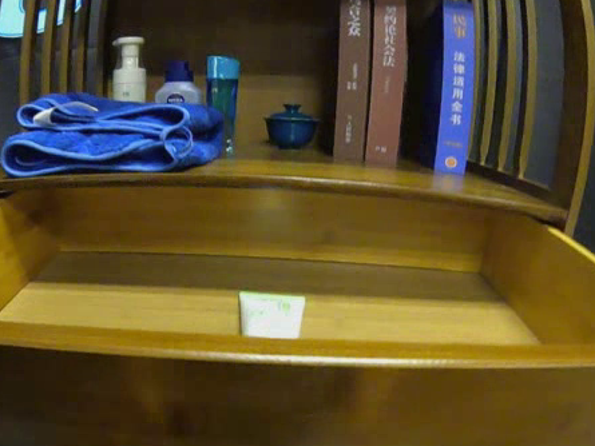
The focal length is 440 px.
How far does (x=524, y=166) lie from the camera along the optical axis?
0.440m

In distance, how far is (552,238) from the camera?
13.49 inches

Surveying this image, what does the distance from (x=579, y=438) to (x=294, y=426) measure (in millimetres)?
130

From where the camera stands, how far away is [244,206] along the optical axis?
436 millimetres

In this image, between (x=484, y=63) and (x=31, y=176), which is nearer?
(x=31, y=176)

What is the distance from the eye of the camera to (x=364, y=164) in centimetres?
47.0

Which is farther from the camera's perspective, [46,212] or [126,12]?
[126,12]

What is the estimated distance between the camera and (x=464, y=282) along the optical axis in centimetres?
44.8

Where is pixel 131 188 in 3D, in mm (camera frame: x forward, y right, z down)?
(421, -164, -45)

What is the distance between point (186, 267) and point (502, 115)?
416 millimetres

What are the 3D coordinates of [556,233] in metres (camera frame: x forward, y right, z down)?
(0.345, 0.231, -0.004)

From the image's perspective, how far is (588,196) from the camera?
2.642ft

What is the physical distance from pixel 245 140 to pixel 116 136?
1.105 feet

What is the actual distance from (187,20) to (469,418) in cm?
68.3

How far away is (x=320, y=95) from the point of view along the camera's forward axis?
0.647m

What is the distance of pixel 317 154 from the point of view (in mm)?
526

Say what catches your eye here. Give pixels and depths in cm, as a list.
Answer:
- small blue lidded bowl [290,126]: 54.9 cm
- blue tube [222,94]: 51.6 cm
- folded blue towel [110,134]: 33.3 cm
- wooden drawer [250,413]: 12.4 cm
- white pump bottle [130,70]: 49.9 cm
- countertop [262,174]: 34.0 cm
